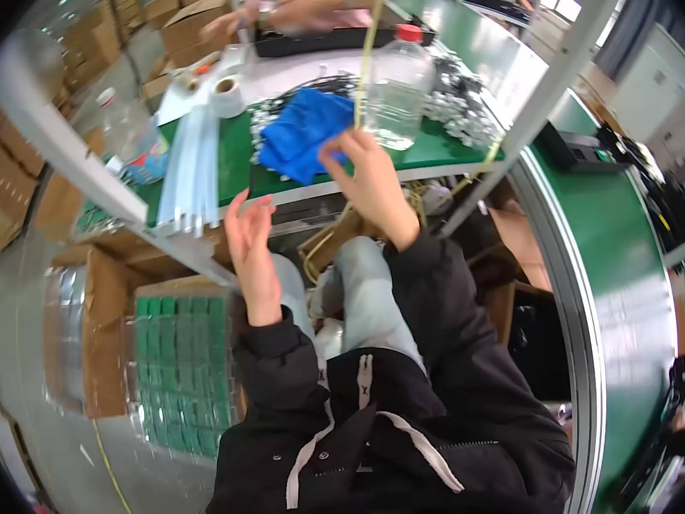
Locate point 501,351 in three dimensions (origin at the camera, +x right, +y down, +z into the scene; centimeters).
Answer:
(20.8, 12.4, 28.2)

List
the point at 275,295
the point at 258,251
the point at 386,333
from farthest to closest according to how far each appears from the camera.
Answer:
the point at 386,333 → the point at 275,295 → the point at 258,251

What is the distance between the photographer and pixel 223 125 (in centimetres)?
46.3

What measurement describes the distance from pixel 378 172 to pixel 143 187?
0.47m

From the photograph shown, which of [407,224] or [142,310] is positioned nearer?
[407,224]

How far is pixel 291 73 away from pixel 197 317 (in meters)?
0.79

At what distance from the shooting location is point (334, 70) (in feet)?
1.54

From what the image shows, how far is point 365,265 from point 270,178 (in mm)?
283

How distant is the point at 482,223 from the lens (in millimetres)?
1186

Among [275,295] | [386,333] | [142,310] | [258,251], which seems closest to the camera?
[258,251]

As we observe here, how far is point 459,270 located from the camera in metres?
0.30

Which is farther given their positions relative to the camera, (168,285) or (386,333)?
(168,285)

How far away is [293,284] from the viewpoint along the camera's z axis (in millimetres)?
569

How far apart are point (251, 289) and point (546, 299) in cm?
78.3

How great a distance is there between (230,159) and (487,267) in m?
1.00

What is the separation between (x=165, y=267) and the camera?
45.52 inches

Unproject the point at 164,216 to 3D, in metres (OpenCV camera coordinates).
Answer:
(-0.308, -0.069, 0.376)

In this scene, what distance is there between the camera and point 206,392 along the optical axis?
69.4 centimetres

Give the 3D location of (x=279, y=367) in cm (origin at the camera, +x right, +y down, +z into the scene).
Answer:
(-7.8, 13.5, 29.8)

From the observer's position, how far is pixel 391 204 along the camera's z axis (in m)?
0.29

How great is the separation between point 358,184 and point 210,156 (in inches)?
12.57

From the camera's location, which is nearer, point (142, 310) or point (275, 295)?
point (275, 295)

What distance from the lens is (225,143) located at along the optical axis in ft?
1.46
